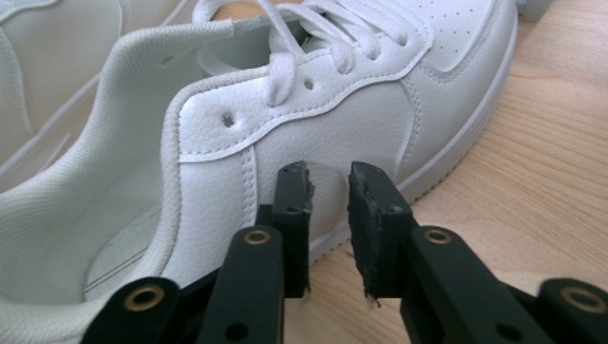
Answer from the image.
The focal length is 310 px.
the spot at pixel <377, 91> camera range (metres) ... 0.12
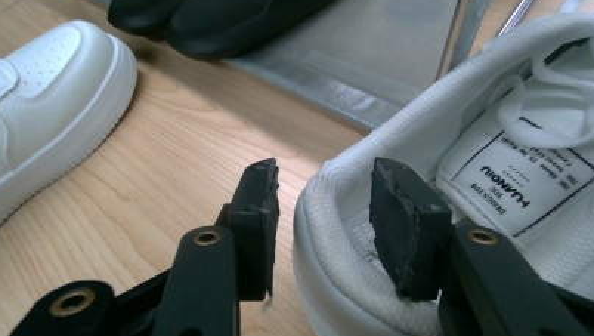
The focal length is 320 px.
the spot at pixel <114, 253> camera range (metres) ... 0.21
